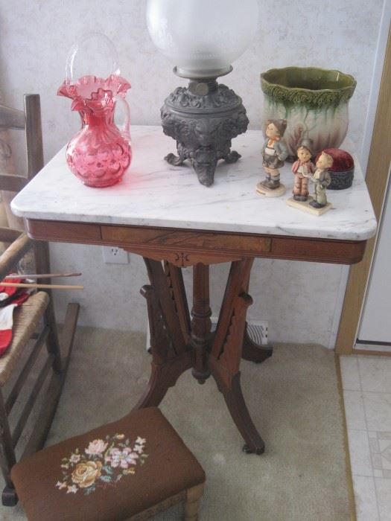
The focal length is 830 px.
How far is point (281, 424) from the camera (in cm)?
221.7
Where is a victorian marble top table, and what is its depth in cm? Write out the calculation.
Location: (199, 243)
Edge pixels: (24, 189), (357, 260)
Apparent size = sqrt((357 - 24)^2 + (260 - 189)^2) = 340 px
True size ≈ 71.6 cm
Depth = focal length * true size / apparent size = 830 * 71.6 / 340 = 174.8 cm
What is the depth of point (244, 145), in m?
1.954
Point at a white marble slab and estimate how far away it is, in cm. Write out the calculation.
Location: (190, 197)
Edge pixels: (29, 185), (372, 209)
Apparent size = sqrt((372 - 29)^2 + (209 - 185)^2) = 344 px
True size ≈ 71.6 cm
Depth = focal length * true size / apparent size = 830 * 71.6 / 344 = 172.8 cm
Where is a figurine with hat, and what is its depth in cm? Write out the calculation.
Location: (273, 158)
Edge pixels: (270, 196), (276, 119)
Apparent size = sqrt((276 - 270)^2 + (196 - 119)^2) = 77 px
True size ≈ 16.2 cm
Depth = focal length * true size / apparent size = 830 * 16.2 / 77 = 174.6 cm
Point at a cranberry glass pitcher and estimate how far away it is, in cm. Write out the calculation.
Location: (97, 124)
Edge pixels: (90, 35), (102, 185)
Apparent size = sqrt((102 - 90)^2 + (185 - 35)^2) = 150 px
True size ≈ 32.1 cm
Depth = focal length * true size / apparent size = 830 * 32.1 / 150 = 177.6 cm
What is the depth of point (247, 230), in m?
1.643
